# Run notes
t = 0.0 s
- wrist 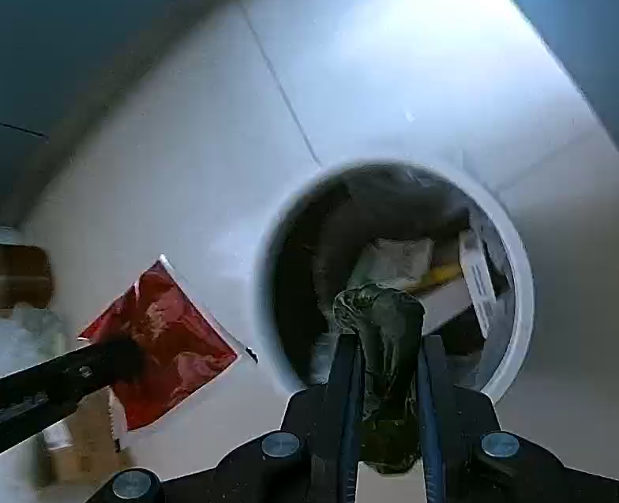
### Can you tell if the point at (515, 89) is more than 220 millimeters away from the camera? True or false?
true

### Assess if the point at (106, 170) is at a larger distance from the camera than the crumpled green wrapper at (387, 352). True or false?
true

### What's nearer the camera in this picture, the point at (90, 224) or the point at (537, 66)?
Pretty sure it's the point at (537, 66).

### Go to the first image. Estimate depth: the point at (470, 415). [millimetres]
87 millimeters from the camera.

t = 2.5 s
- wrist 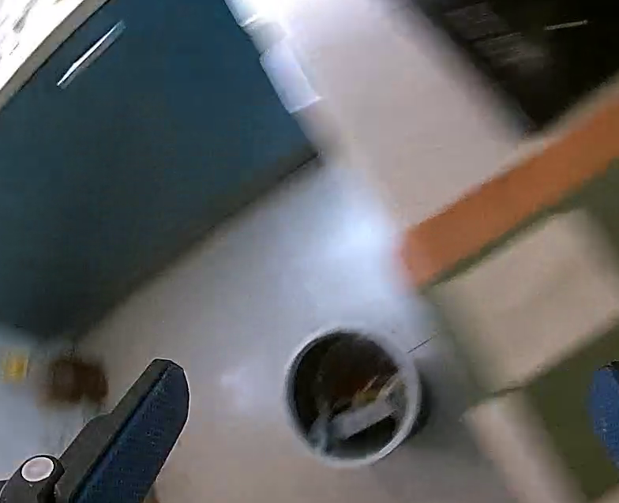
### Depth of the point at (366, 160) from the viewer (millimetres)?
I'd say 303 millimeters.

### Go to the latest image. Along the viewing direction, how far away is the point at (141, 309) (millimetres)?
About 1458 millimeters.

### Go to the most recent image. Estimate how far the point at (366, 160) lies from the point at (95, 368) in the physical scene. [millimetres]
They're about 1427 millimeters apart.

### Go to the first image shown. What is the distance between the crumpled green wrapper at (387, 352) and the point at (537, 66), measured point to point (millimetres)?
Just about 567 millimeters.

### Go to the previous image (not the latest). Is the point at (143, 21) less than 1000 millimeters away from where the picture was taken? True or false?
true

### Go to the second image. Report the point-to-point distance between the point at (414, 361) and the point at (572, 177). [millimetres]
Just about 845 millimeters.

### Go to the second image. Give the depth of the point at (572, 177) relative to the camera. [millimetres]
234 millimeters, roughly.

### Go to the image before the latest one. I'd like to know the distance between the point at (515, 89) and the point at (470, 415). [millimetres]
It comes to 574 millimeters.

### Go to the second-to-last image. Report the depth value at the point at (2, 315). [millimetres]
Its depth is about 932 millimeters.

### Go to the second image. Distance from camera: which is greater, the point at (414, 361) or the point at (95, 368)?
I'd go with the point at (95, 368).

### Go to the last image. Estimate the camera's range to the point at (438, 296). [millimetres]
That's 251 millimeters.

